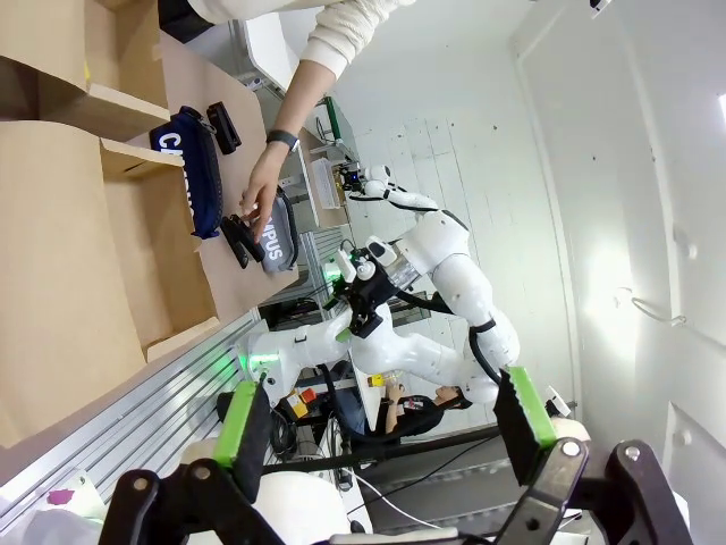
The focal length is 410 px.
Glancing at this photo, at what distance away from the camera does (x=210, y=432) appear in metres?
0.81

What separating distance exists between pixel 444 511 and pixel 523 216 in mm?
2501

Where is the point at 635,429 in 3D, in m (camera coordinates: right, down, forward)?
(1.994, 1.103, 2.399)

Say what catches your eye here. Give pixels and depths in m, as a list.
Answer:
- grey pencil case (280, 235): 1.008 m

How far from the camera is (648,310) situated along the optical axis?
6.726 feet

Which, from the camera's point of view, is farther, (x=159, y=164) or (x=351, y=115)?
(x=351, y=115)

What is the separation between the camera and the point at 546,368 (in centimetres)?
350.5

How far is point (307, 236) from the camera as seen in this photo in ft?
7.07

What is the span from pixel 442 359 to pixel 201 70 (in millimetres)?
886

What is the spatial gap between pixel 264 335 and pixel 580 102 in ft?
7.84

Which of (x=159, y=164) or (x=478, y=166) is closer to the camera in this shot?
(x=159, y=164)

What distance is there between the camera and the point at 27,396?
0.21 meters

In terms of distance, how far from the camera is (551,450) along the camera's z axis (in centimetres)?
9.1

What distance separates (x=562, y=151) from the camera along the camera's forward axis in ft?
8.95

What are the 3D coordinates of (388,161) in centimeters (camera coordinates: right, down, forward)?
(21.0, -95.8, 328.4)

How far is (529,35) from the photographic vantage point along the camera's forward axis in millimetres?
2543

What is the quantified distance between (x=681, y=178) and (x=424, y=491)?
2.96m

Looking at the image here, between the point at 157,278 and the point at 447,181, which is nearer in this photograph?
the point at 157,278
